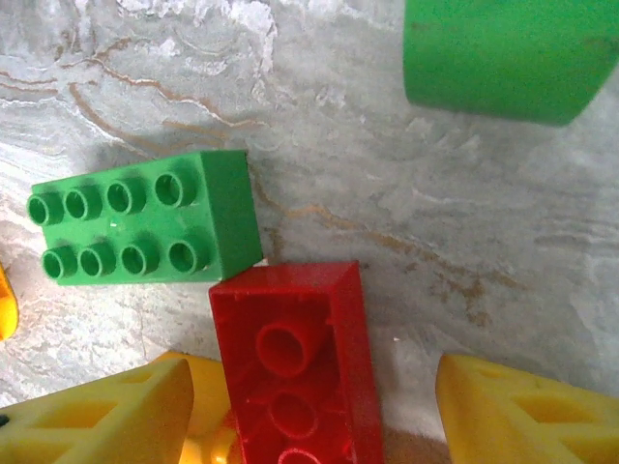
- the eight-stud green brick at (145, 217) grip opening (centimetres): 3.0
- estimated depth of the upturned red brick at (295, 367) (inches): 3.4
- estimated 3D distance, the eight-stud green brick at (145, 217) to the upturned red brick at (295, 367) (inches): 2.1
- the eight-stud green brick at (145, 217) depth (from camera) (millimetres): 97
